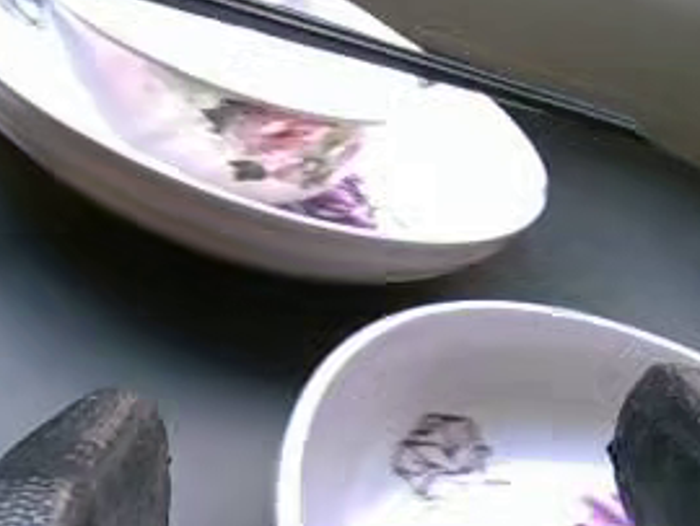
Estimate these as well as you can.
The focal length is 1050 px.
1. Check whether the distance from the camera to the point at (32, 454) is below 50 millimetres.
No.
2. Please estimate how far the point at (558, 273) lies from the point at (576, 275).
13 millimetres.
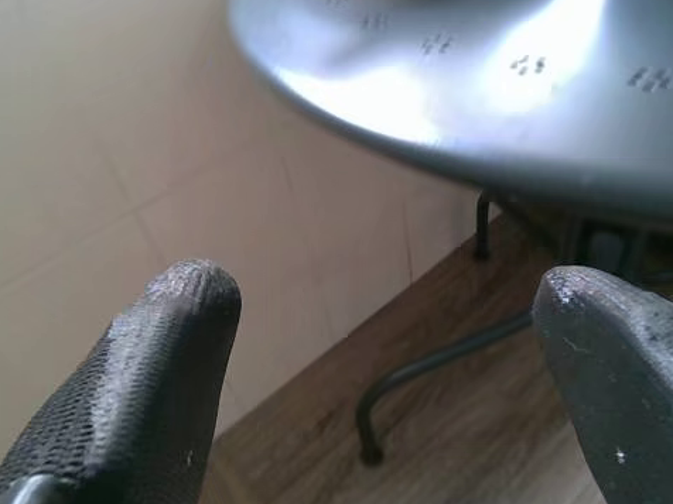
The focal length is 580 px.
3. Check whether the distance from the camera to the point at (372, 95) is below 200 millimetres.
No.
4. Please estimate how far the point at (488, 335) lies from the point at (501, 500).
233 millimetres.
